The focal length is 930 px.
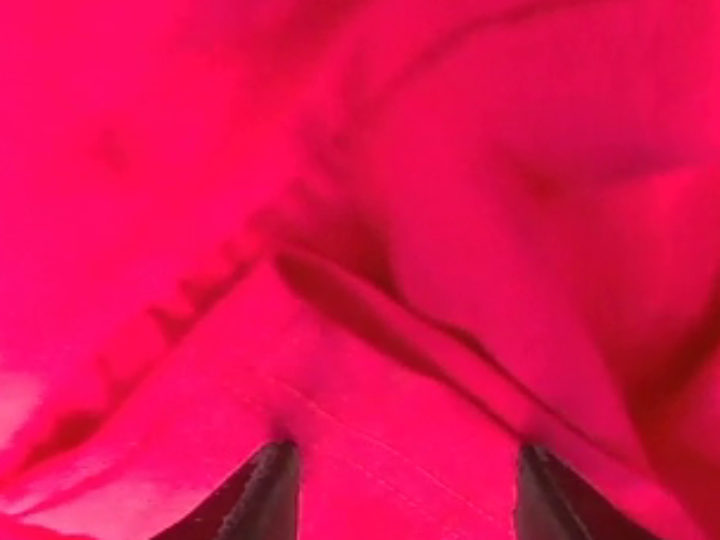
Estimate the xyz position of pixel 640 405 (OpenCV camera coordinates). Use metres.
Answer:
(0.048, 0.023, 0.154)

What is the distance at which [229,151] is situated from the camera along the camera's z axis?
0.449 feet

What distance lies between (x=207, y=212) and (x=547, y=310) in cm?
5.3

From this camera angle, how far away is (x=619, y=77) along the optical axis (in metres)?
0.118

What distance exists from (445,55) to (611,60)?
0.069ft

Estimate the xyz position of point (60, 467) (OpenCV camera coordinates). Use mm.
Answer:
(-53, 35, 165)

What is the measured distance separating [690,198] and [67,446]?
11.3 centimetres

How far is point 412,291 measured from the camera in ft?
0.466

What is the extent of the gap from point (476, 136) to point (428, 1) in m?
0.019

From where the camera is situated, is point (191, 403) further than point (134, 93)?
Yes

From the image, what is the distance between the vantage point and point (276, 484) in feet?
0.421

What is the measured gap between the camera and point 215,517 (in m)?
0.111

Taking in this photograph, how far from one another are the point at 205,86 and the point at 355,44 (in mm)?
23

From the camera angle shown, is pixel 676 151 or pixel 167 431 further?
pixel 167 431

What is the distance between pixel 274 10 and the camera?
12.6cm

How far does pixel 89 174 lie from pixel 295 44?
0.119 feet

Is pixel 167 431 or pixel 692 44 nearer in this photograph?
pixel 692 44

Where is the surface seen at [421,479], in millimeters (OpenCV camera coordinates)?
(11, 36, 160)

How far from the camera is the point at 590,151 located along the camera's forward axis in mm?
125

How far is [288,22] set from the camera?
12.7 centimetres

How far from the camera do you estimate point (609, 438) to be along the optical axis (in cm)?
15.0
